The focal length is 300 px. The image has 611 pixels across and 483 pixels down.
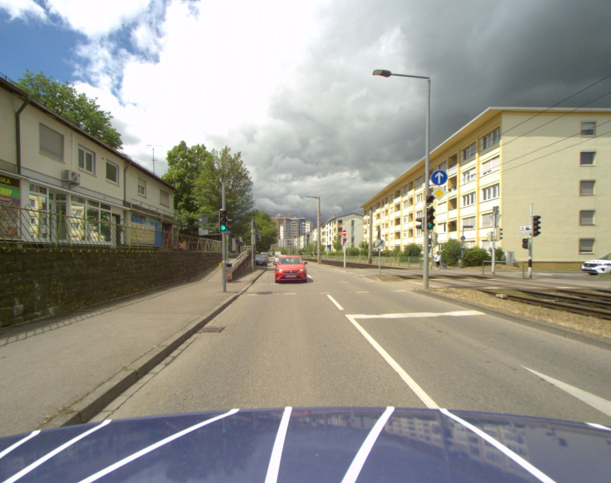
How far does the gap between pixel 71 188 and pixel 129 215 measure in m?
5.36

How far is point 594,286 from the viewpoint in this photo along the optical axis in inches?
556

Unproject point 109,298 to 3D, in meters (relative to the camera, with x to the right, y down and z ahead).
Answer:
(-5.89, 1.71, 8.63)

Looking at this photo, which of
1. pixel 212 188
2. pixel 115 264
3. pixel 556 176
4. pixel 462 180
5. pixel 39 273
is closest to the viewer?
pixel 39 273

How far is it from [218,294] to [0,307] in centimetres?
696

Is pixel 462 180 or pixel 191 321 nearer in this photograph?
pixel 191 321

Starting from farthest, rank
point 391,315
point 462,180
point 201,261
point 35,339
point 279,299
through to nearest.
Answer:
1. point 462,180
2. point 201,261
3. point 279,299
4. point 391,315
5. point 35,339

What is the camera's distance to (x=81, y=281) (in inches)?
297

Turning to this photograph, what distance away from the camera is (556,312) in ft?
28.2

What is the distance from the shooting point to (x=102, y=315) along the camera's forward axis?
7286 mm

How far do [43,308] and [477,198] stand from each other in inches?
1409

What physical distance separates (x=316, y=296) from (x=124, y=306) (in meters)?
6.62

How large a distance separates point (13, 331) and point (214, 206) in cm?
2317

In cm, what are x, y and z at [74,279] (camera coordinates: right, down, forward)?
(-588, 98, 728)

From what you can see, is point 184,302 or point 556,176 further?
point 556,176

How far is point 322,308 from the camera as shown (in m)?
9.23

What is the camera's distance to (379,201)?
7281cm

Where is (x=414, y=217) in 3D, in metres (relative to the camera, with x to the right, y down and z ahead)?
(17.37, -3.74, 49.99)

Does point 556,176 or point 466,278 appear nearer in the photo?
point 466,278

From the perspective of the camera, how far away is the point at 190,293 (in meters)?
11.7

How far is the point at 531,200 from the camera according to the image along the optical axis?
94.3 ft

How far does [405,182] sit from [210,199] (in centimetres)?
3798

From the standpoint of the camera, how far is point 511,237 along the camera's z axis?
28.6 metres
